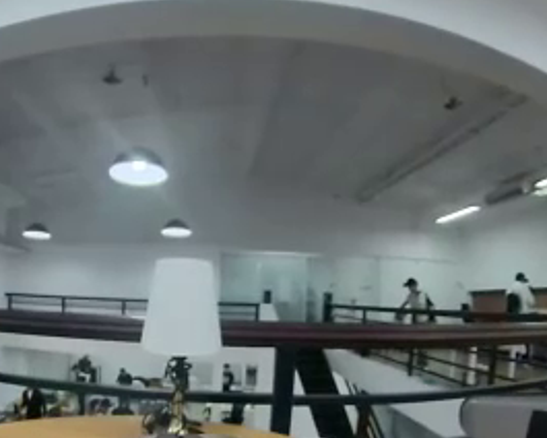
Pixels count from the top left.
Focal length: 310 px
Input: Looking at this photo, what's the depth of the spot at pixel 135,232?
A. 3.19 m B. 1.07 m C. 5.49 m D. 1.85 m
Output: C
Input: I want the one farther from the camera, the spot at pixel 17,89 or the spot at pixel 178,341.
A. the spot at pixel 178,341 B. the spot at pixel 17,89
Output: B
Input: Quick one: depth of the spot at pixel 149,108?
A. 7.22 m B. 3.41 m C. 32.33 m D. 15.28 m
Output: B
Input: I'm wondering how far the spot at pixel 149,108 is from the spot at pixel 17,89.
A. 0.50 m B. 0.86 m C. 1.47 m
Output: C
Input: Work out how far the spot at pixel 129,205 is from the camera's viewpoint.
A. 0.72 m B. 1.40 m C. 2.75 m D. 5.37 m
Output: D
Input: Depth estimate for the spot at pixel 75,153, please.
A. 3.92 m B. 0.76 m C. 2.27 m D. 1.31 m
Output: A
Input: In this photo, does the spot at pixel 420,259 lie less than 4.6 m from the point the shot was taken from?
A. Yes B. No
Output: B
